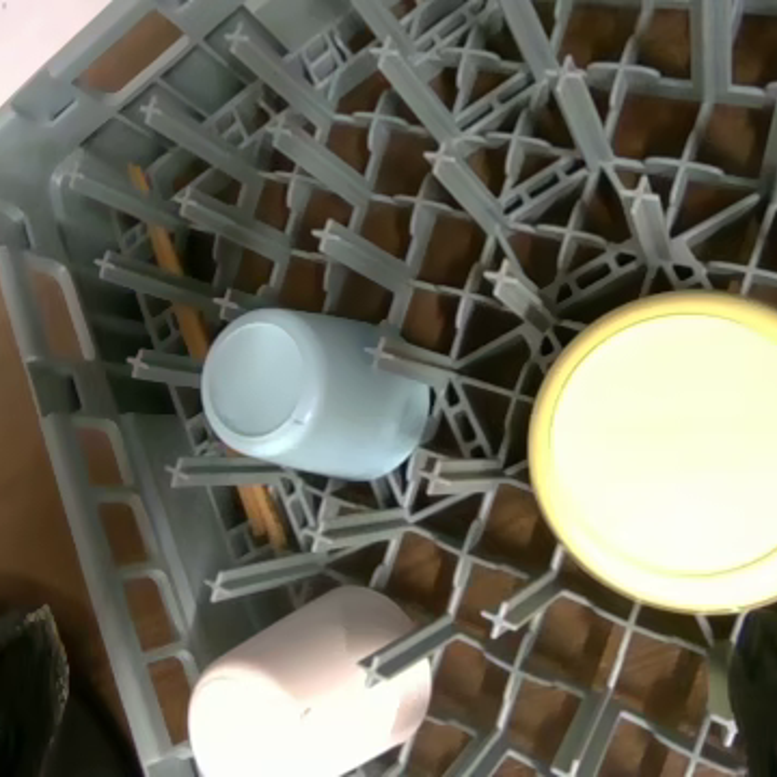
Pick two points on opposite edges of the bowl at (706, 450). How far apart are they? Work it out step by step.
True size ~ 10.1 cm
Opposite edges: (652, 605), (754, 300)
Size in pixels = sqrt((754 - 652)**2 + (605 - 300)**2) = 322 px
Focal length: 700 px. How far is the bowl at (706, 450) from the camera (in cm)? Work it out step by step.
Distance from the camera = focal length * true size / size in pixels = 700 * 10.1 / 322 = 22.0 cm
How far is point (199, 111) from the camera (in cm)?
41.1
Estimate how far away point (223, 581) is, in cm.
29.0
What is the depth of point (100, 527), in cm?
31.5
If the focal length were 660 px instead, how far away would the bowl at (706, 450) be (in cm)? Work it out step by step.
Distance from the camera = focal length * true size / size in pixels = 660 * 10.1 / 322 = 20.7 cm
